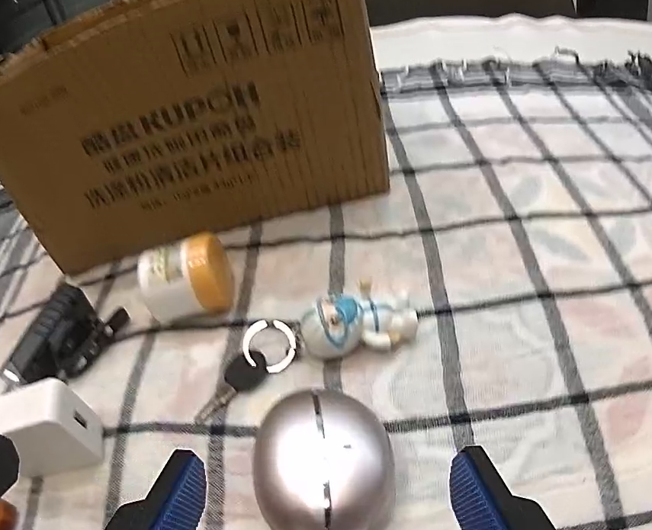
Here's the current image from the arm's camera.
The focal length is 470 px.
What's the distance from my viewpoint to the surface at x=367, y=476, in mm? Answer: 145 millimetres.
Tell me how far into the scene the surface at x=35, y=36 sits, measured from the camera. In mm, please. Answer: 1304 millimetres.
Let me know the depth of the surface at x=217, y=412. In mm, please. Answer: 202 millimetres.
With the surface at x=397, y=404 as zero, what's the depth of the surface at x=66, y=229, in mm? Answer: 81 millimetres.
Let me know the depth of the surface at x=306, y=78. In mm, please. Answer: 230 millimetres.
Estimate the camera's range to the surface at x=629, y=18. In mm, please. Answer: 2259 millimetres.
Based on this photo, what's the distance between the surface at x=367, y=476 and the surface at x=629, y=18, in mm? Answer: 3332 millimetres.
how far is the surface at x=217, y=412 from the surface at x=35, y=36 in real life
In mm, please. Answer: 1733 millimetres.
